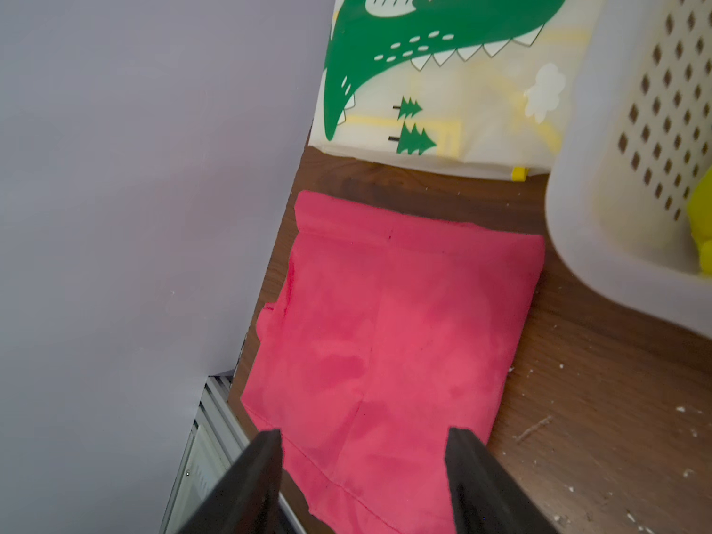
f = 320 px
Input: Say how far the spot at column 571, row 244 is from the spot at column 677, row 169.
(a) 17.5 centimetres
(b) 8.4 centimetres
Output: (b)
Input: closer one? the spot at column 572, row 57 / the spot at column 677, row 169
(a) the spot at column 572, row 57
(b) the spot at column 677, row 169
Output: (b)
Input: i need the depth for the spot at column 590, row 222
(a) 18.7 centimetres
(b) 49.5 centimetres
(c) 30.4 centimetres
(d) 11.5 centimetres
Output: (d)
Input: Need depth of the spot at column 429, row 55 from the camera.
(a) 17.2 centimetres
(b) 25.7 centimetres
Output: (b)
